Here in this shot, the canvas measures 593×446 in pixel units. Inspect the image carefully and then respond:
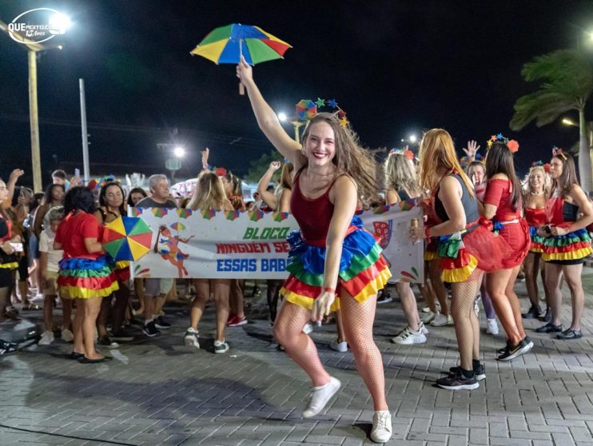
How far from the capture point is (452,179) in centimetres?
427

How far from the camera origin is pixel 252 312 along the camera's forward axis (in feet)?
27.2

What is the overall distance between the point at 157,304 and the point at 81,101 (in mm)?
19247

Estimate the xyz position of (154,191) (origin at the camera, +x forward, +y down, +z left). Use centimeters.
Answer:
(708, -41, 185)

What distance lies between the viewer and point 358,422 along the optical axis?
377 centimetres

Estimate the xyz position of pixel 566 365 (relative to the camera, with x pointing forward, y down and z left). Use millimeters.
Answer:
(5000, 1315, -2486)

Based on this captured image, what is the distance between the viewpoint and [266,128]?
397 cm

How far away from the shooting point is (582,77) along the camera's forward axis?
2370 centimetres

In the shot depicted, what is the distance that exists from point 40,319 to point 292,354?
5.84 metres

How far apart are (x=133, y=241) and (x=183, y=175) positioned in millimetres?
51567

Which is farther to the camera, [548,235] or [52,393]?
[548,235]

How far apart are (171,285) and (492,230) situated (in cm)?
422

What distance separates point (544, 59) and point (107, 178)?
2215 cm

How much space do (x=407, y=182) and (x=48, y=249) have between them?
472cm

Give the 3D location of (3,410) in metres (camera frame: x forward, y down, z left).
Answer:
(4.27, 1.47, 2.30)

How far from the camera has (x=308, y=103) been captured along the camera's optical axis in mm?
5266

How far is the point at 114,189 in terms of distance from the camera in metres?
6.76

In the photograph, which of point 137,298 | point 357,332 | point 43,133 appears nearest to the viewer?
point 357,332

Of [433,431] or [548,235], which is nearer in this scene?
[433,431]

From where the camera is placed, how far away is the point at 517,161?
18.1 feet

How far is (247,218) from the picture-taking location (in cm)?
645

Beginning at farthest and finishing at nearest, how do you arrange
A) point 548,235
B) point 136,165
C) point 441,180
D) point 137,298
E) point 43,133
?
point 136,165 > point 43,133 > point 137,298 > point 548,235 > point 441,180

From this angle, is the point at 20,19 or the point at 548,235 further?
the point at 20,19
